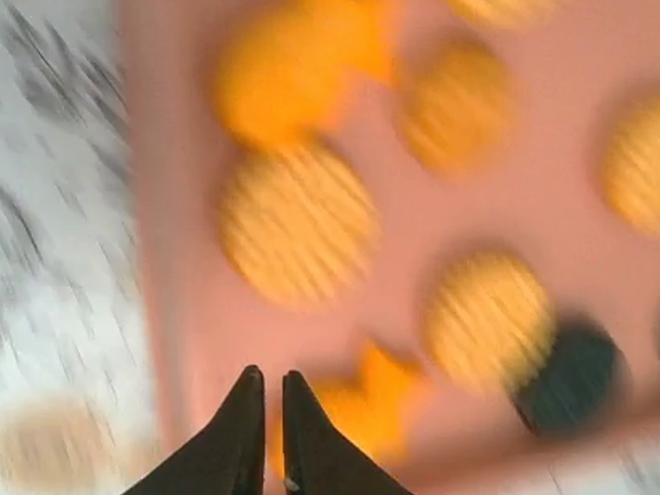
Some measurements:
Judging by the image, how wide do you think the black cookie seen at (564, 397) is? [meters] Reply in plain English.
About 0.049 m.
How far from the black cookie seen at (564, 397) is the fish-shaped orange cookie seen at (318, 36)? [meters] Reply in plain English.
Roughly 0.174 m.
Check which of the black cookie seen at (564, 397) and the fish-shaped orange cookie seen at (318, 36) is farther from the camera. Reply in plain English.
The black cookie is the more distant one.
